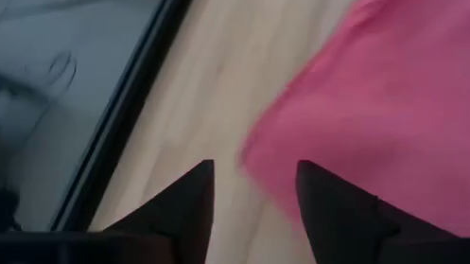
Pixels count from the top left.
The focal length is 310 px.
Where's the narrow pink towel at (405, 108) relative to you, gripper frame, all three ways, in centimeters? Reply in plain English. -> Move the gripper 7.0 centimeters right, 1.3 centimeters up and 4.1 centimeters forward.
